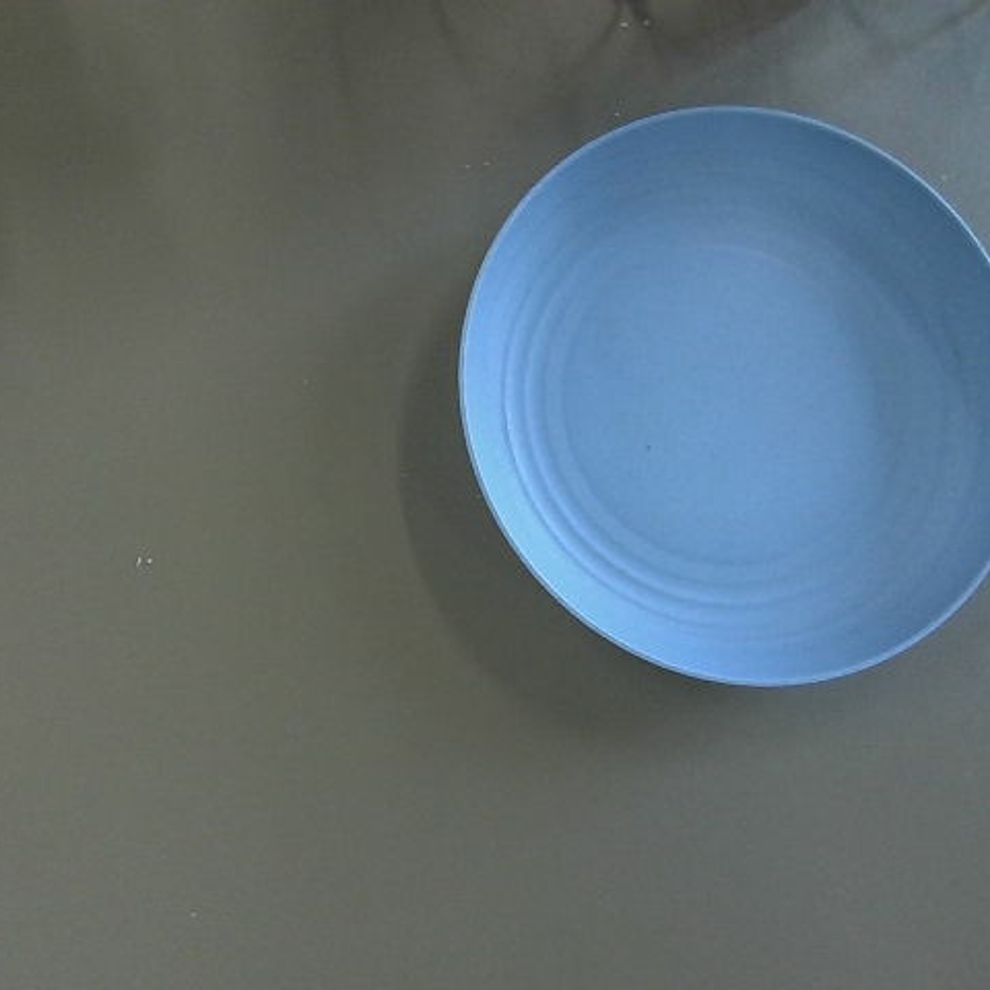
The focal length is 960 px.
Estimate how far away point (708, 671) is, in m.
0.348
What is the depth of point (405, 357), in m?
0.384
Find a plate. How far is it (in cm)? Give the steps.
Position in the image: (749, 394)
Edge pixels: (536, 185), (959, 608)
Apparent span = sqrt((959 - 536)**2 + (608 - 185)**2) = 598 px
Real span ~ 22.7 cm
Depth = focal length * real span / apparent span = 960 * 22.7 / 598 = 36.4 cm
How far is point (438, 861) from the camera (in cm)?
35.8
